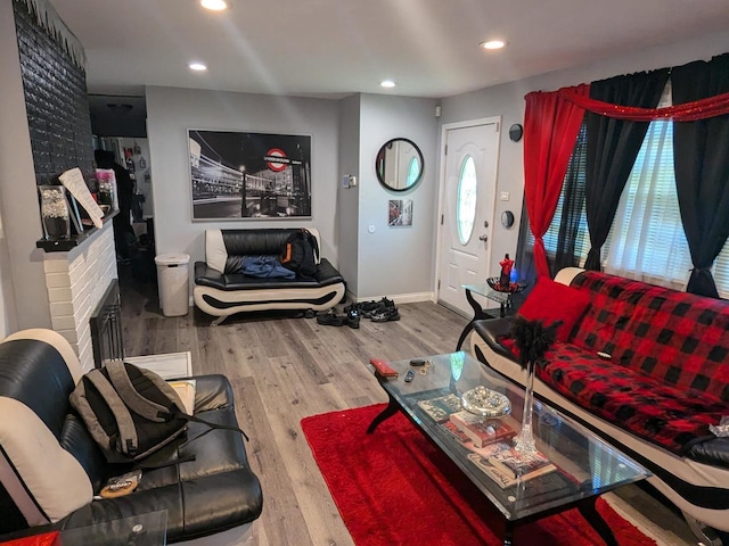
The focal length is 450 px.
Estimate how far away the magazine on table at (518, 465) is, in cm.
189.6
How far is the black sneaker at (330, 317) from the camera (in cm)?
473.0
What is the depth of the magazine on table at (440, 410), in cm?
235.7
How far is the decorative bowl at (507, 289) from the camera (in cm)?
369.8
